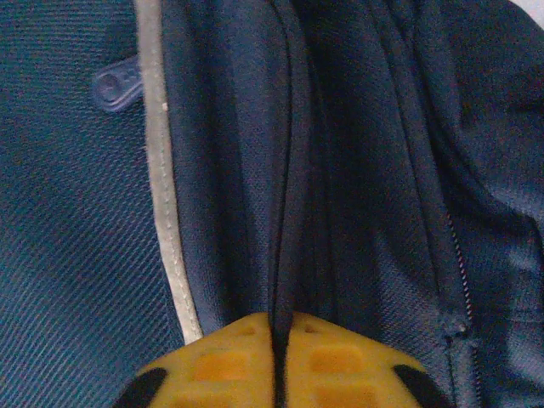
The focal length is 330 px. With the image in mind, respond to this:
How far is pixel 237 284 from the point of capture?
10.8 cm

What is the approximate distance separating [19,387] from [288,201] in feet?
0.352

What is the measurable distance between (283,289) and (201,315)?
3.6 centimetres

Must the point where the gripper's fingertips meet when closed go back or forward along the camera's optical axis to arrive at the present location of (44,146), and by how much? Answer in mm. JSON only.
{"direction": "forward", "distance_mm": 21}

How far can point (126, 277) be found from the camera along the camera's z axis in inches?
4.29

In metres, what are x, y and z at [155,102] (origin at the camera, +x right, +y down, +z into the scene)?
(-0.038, -0.032, 0.105)

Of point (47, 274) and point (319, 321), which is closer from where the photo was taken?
point (319, 321)

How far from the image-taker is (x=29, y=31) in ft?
0.362

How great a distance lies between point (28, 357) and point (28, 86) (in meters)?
0.091

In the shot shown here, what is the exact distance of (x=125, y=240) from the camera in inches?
4.31

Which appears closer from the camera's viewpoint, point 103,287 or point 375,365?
point 375,365

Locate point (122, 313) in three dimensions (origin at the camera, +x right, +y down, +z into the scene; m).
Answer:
(-0.050, 0.036, 0.108)

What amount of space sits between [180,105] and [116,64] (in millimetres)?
26

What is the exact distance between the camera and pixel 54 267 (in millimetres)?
110

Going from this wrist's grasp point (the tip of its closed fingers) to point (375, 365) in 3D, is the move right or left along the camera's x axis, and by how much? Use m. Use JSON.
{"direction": "right", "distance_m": 0.018}

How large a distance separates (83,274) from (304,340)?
7.9cm

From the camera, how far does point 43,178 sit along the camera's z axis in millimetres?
114

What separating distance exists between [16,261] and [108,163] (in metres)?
0.045

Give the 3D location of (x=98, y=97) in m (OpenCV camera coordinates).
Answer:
(-0.059, -0.036, 0.110)

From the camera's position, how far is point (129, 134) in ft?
0.362

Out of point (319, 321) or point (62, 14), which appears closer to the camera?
point (319, 321)

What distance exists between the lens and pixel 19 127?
4.49 inches

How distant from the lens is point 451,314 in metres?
0.110

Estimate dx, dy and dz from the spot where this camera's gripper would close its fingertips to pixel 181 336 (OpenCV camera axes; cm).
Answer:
(-3.1, 0.7, 1.4)

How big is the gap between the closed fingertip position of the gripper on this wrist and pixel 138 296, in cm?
4.8
